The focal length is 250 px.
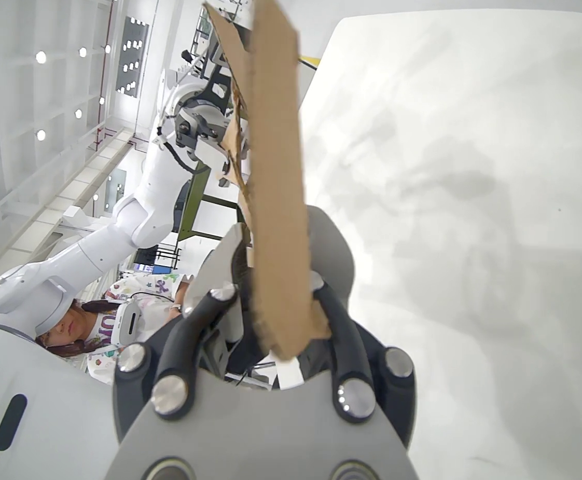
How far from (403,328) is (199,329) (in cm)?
25.3

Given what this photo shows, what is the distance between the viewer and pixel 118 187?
5.567 meters

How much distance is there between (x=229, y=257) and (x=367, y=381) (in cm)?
6.5

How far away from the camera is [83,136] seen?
5328mm

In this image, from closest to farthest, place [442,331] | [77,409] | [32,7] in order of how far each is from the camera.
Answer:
[442,331], [77,409], [32,7]

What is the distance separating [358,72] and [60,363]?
0.707 meters

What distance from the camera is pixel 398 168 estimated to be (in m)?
0.307

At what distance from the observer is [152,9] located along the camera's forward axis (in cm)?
486.2

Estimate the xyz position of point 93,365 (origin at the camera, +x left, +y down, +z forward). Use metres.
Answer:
(0.705, 0.453, 0.820)

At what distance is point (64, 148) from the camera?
16.337 ft

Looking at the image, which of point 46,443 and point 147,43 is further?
point 147,43

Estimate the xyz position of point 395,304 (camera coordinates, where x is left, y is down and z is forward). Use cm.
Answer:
(-11.5, 7.1, 28.3)

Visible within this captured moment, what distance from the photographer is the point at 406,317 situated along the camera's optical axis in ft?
0.883

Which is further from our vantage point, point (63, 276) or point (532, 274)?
point (63, 276)

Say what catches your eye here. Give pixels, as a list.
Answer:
- cardboard panel [276, 168]

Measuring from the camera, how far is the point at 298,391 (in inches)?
2.48

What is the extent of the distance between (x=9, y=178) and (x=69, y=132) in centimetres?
178.6

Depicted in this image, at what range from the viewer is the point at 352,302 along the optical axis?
344 mm
